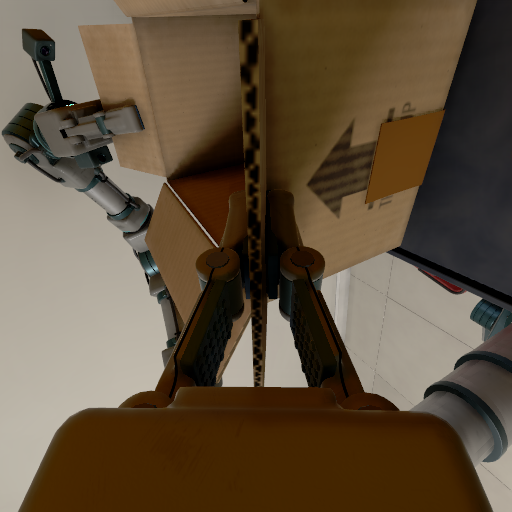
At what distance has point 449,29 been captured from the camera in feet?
0.516

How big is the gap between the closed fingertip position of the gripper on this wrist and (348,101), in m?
0.078

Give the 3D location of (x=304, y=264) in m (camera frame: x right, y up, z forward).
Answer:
(0.015, -0.003, 0.099)

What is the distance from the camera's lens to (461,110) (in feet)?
0.708

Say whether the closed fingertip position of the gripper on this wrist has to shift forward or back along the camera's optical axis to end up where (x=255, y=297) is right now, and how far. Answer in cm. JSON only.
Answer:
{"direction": "back", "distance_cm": 4.2}

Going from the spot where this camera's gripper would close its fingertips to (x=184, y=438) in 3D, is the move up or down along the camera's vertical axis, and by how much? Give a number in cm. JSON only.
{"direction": "down", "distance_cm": 4.1}

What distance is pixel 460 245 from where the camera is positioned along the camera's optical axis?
24.6 centimetres

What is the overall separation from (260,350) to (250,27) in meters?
0.092

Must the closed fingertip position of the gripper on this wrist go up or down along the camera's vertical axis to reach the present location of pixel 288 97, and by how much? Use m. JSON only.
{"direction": "up", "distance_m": 0.057}

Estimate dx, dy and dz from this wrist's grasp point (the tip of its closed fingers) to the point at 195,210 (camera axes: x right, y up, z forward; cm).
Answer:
(-6.1, 3.3, 16.5)

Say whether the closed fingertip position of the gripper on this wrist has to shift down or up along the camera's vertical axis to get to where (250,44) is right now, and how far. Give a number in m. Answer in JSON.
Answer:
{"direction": "up", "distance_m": 0.026}

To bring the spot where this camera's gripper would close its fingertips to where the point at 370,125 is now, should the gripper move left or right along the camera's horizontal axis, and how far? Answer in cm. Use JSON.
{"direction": "right", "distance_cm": 5.9}

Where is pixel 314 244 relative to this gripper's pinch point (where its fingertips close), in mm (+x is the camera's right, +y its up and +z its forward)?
(34, -4, 59)

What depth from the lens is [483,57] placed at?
196 mm

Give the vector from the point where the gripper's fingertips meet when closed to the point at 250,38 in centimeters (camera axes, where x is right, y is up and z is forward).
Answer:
(-0.4, 2.7, -8.1)

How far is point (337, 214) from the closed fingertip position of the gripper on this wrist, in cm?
7.4

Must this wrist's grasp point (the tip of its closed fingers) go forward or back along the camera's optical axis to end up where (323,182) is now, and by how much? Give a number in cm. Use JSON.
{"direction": "forward", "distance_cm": 3.5}

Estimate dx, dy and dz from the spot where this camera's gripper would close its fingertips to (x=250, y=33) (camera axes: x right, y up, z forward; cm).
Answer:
(-0.4, 2.8, -8.2)
